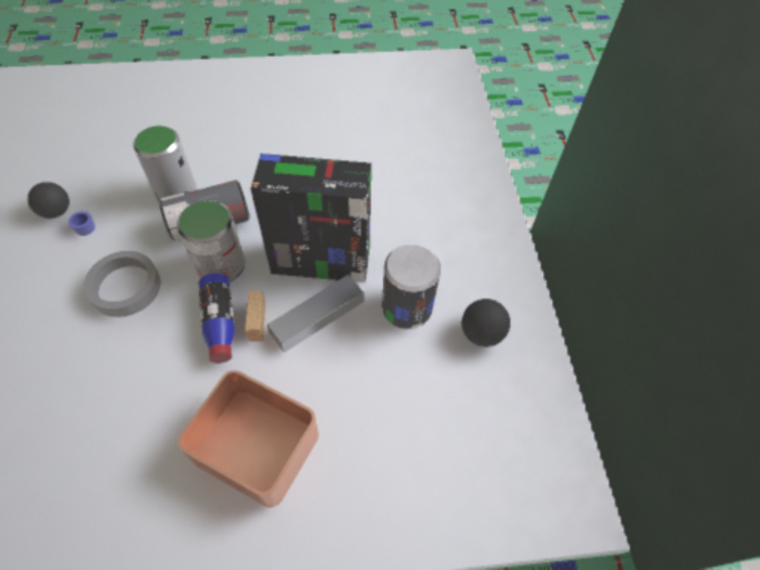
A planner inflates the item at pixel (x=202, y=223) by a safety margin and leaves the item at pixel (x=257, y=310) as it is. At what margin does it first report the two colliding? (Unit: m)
0.05
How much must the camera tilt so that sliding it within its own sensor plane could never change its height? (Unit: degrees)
33
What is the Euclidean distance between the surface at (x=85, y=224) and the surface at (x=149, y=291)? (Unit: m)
0.17
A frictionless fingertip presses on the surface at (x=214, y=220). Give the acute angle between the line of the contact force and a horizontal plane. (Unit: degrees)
90
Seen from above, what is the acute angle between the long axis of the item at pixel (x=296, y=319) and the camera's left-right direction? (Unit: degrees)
38
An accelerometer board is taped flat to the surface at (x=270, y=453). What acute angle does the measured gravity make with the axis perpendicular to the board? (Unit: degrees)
0
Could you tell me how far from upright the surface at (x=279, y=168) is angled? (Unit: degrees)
90
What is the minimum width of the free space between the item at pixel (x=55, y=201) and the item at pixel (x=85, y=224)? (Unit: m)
0.02
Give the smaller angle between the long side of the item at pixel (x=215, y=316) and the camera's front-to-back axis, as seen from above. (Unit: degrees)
16
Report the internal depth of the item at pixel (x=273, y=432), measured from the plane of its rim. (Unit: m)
0.06
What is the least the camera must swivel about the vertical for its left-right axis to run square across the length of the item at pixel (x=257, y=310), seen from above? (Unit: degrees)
5
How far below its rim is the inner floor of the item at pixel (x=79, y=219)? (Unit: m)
0.02
